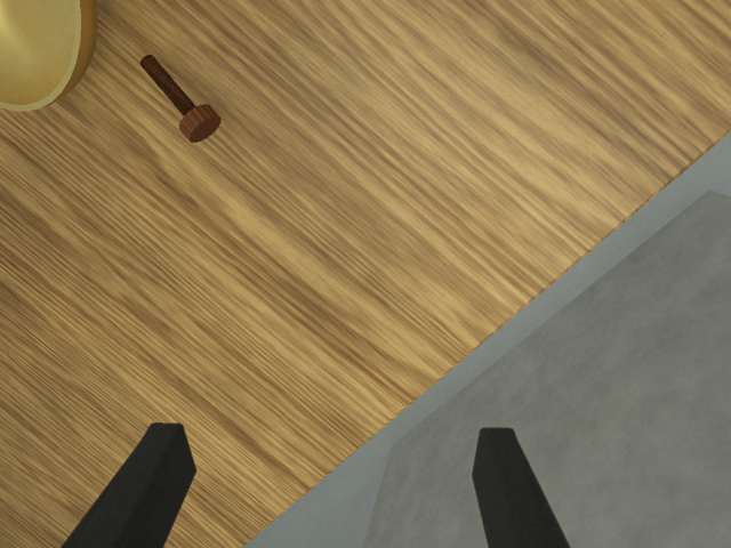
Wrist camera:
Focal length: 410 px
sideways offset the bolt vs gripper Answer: 7.6cm left
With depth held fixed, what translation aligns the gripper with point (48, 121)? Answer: 18.1cm left, 5.1cm up
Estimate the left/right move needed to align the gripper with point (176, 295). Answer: 11.6cm left
